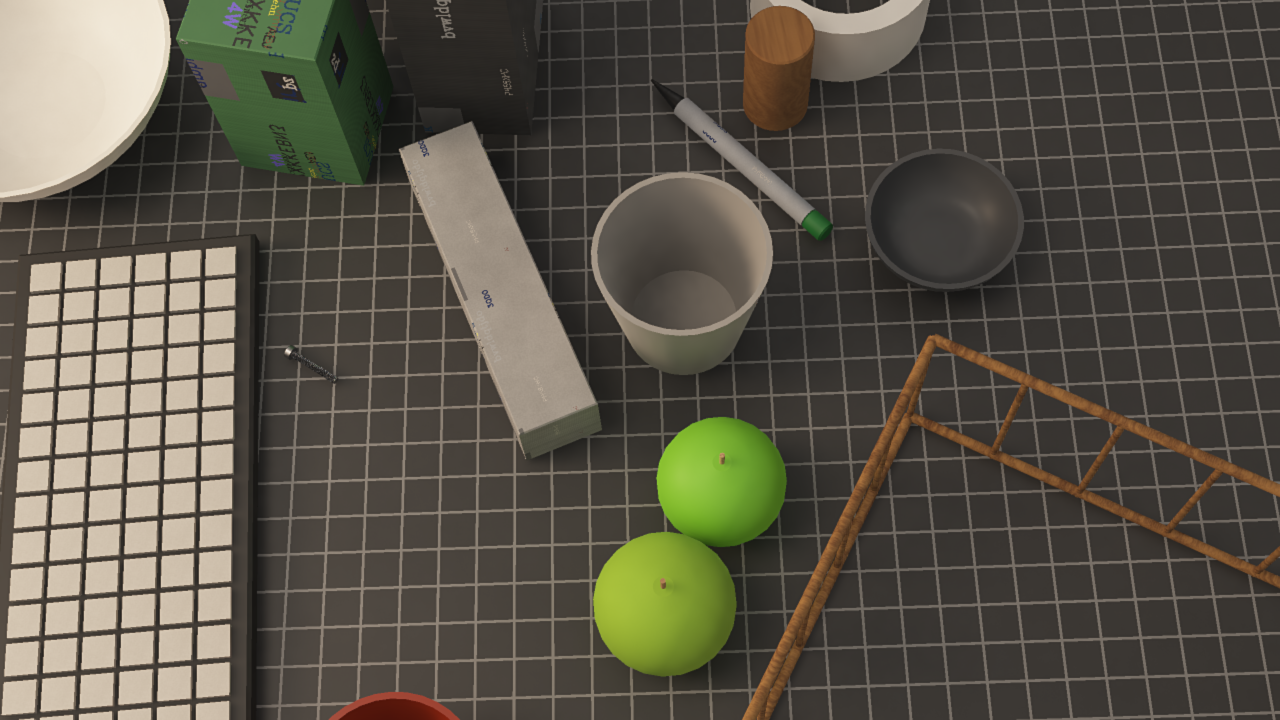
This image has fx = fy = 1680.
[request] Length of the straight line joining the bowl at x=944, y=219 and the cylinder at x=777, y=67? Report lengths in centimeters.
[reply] 12.5cm
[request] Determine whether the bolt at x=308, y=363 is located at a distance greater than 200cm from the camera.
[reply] No
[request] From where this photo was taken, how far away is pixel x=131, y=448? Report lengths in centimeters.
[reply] 86.7cm
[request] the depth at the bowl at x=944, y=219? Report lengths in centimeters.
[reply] 91.4cm
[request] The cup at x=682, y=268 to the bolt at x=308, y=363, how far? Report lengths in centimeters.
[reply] 20.6cm
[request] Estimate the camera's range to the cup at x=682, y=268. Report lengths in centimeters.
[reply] 90.6cm
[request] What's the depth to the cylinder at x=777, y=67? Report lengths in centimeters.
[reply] 88.3cm
